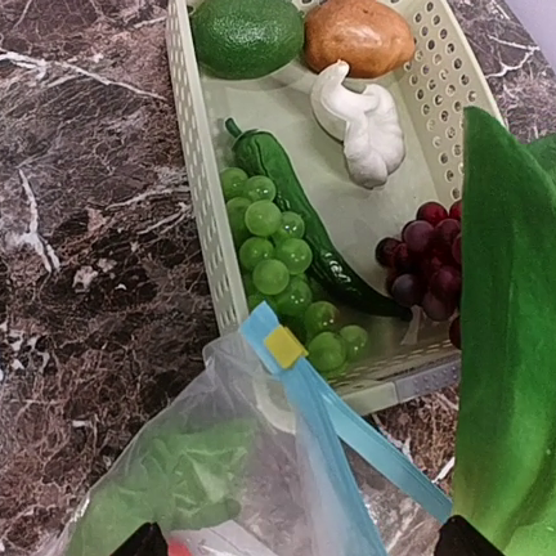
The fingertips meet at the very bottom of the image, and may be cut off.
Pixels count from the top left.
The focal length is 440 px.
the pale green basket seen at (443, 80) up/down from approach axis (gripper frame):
up 12.9 cm
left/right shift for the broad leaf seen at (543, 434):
right 5.5 cm
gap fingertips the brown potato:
31.0 cm
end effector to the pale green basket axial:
27.8 cm
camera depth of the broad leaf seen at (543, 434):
8.7 cm
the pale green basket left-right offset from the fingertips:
right 11.0 cm
